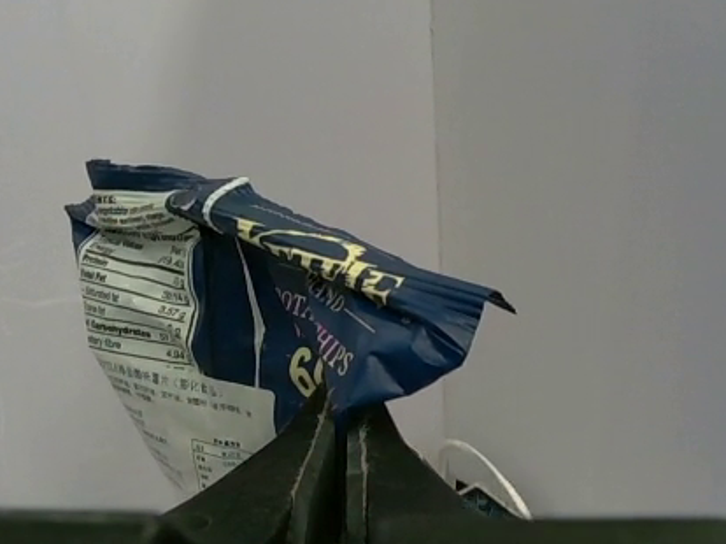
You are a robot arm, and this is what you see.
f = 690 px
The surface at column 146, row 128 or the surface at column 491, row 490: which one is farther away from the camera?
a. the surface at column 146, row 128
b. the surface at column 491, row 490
b
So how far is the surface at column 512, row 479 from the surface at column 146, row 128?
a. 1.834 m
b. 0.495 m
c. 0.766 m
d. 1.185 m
b
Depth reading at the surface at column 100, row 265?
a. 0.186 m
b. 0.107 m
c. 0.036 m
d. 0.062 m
a
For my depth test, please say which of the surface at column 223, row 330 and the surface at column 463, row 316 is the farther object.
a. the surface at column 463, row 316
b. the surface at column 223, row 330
b
